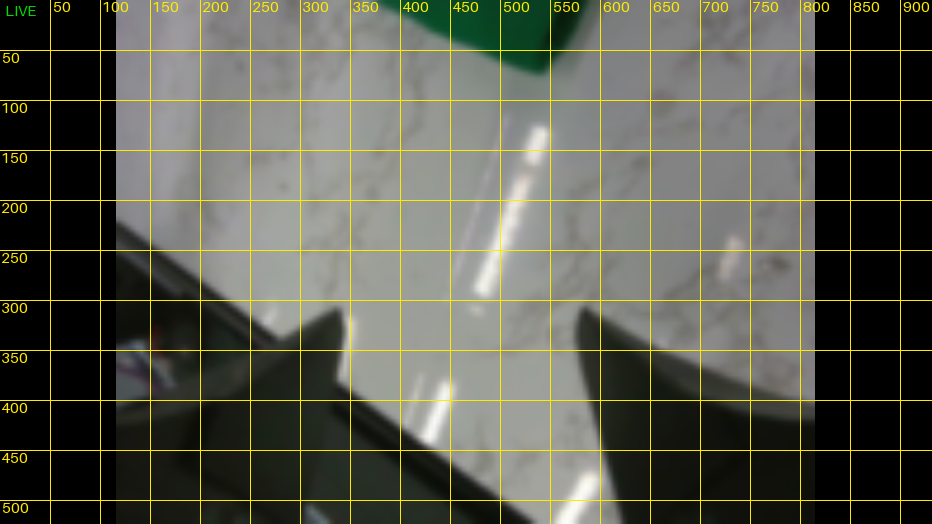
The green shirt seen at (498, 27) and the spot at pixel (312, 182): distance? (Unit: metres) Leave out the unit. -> 0.191
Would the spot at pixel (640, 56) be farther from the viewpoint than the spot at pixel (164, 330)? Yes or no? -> No.
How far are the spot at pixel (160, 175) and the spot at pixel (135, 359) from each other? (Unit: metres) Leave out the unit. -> 0.254
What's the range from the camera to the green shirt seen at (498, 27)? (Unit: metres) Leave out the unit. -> 0.215
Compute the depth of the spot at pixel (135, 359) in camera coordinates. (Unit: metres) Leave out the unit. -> 0.529
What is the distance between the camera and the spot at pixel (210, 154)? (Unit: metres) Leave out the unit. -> 0.387
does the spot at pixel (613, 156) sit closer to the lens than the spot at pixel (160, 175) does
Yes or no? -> Yes.
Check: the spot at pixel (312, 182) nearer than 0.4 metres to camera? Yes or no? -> Yes.
